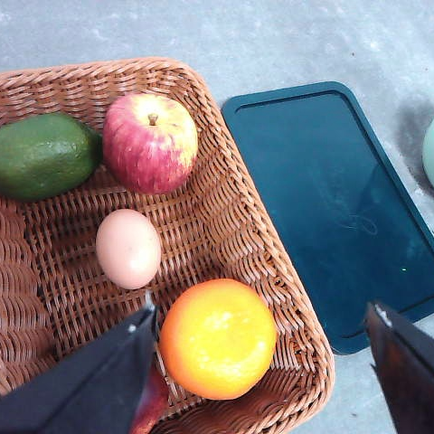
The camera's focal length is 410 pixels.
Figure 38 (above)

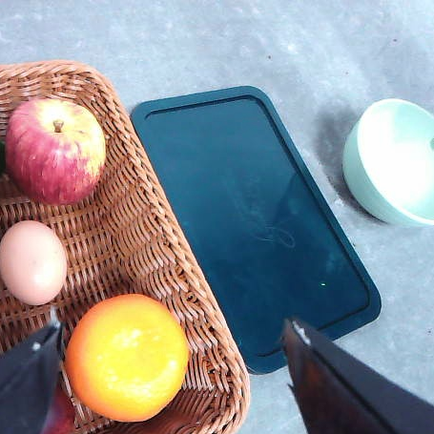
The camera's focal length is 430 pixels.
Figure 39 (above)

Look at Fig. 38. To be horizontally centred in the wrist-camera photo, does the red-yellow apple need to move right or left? Right
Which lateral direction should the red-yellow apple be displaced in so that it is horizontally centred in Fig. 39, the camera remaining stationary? Right
